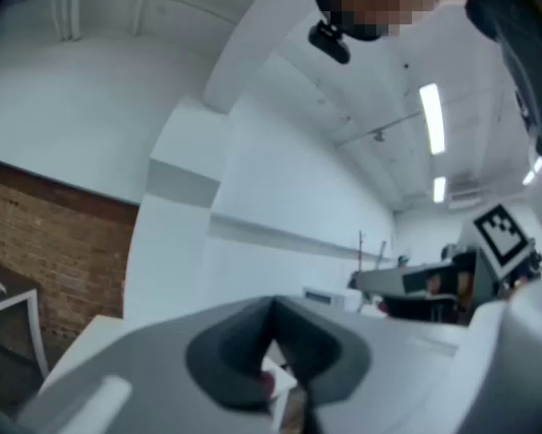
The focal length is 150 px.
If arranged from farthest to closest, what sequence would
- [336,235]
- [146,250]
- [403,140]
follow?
[403,140], [336,235], [146,250]

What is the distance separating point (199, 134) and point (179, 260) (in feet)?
2.44

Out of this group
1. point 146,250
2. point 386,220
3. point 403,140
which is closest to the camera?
point 146,250

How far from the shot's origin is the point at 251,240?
126.5cm

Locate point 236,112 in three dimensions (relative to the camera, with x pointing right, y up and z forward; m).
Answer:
(-0.316, 0.961, 1.230)

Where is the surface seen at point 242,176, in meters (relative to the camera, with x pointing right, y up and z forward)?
(-0.219, 0.314, 1.146)

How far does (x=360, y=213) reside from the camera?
8.025 feet

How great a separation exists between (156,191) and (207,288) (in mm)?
716

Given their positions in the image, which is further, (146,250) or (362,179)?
(362,179)

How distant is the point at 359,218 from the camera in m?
2.38

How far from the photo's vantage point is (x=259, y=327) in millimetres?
93

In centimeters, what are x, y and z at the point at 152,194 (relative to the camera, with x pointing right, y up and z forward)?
(-67.4, 12.9, 74.0)

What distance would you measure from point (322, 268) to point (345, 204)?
1.01 meters

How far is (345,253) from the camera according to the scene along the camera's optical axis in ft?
7.07

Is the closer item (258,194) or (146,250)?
(146,250)

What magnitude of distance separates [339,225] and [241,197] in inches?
54.36

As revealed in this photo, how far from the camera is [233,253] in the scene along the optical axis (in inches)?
45.08

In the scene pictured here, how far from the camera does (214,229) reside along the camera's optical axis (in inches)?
43.02

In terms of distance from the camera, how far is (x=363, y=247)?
2282 millimetres

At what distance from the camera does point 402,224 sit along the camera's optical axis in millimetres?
4265

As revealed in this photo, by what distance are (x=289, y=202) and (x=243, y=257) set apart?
2.086ft

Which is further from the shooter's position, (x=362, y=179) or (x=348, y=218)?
(x=362, y=179)

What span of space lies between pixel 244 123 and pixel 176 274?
131.8 centimetres
